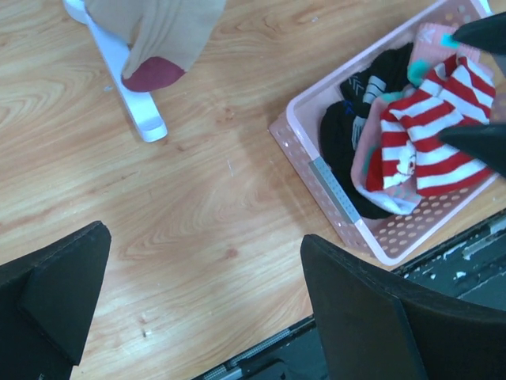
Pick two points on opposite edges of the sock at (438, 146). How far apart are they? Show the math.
Real size ~ 14.5 cm
Edge pixels: (438, 65), (438, 194)
Size in the image = 194 - 65 = 129 px
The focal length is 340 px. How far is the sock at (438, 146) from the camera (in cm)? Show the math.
Distance from the camera = focal length * real size / size in the image = 340 * 14.5 / 129 = 38.2 cm
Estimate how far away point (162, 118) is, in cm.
41.1
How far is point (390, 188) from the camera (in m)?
0.402
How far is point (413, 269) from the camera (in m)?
0.464
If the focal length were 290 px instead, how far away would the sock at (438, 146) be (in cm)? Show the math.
Distance from the camera = focal length * real size / size in the image = 290 * 14.5 / 129 = 32.6 cm
